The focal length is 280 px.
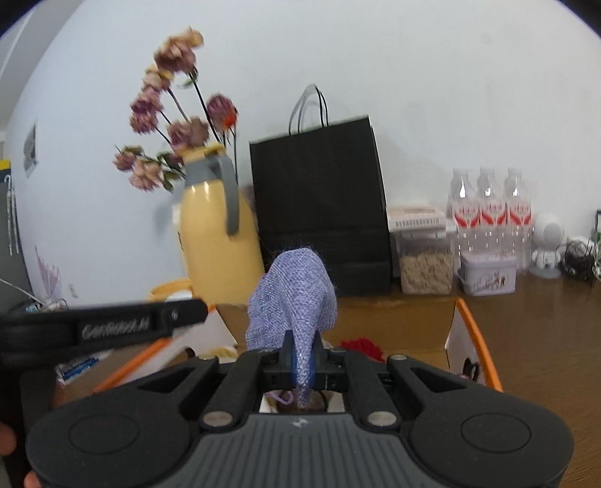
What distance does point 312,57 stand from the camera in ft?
1.64

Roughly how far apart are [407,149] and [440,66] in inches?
8.64

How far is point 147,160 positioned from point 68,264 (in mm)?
1161

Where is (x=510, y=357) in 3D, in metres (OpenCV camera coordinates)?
(0.249, 0.103, 0.250)

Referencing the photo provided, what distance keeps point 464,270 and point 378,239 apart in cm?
16.9

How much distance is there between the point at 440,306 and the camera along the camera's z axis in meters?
0.28

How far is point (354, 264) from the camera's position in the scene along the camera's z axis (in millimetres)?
507

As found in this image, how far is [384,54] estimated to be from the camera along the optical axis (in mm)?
449

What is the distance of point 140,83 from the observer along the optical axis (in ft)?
2.18

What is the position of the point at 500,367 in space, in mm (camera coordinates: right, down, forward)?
(226, 109, 243)

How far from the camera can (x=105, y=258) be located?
968 mm

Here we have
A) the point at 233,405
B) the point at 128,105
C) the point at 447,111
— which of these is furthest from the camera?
the point at 128,105

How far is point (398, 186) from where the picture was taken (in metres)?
0.54

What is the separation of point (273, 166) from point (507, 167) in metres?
0.49

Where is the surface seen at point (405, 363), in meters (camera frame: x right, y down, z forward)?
(0.034, 0.030, 0.084)

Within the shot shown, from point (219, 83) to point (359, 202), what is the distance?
500 millimetres

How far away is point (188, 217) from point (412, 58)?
1.844 ft

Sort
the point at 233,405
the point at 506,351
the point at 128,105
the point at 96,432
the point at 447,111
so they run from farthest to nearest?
the point at 128,105, the point at 447,111, the point at 506,351, the point at 233,405, the point at 96,432

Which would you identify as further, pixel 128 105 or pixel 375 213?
pixel 128 105

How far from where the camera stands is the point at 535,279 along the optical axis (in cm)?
42.1

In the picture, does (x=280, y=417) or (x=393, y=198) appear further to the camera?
(x=393, y=198)

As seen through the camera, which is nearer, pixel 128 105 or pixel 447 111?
pixel 447 111

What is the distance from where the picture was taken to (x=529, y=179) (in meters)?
0.43
